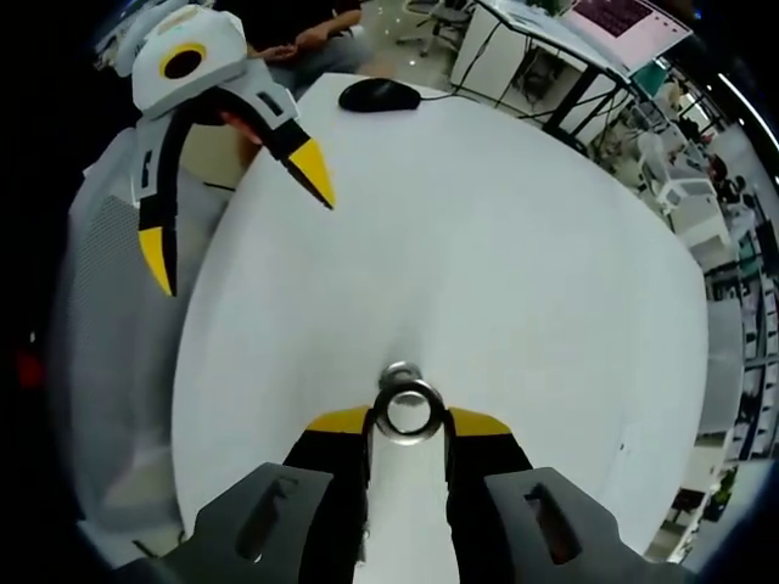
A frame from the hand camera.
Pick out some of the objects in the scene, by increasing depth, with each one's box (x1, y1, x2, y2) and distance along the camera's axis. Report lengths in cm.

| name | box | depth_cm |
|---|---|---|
| white desk | [173, 74, 707, 584] | 24.9 |
| black computer mouse | [338, 78, 421, 113] | 25.4 |

